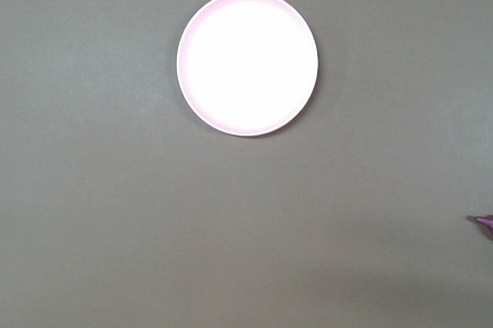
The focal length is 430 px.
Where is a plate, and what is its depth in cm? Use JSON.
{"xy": [248, 56], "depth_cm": 61.7}
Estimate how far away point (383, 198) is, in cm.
64.4
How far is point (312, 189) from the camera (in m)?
0.646
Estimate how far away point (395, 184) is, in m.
0.640
